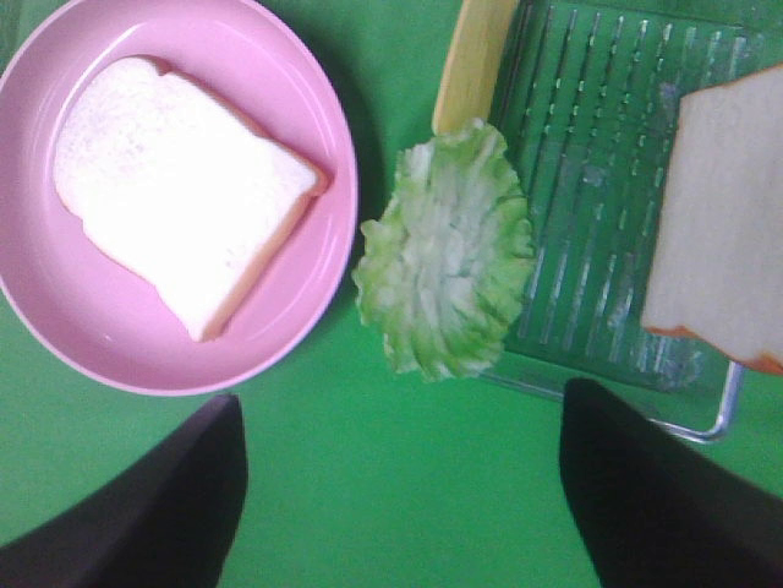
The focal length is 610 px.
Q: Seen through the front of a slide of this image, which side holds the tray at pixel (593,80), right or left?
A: right
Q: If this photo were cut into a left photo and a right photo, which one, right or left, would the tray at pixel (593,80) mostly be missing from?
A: left
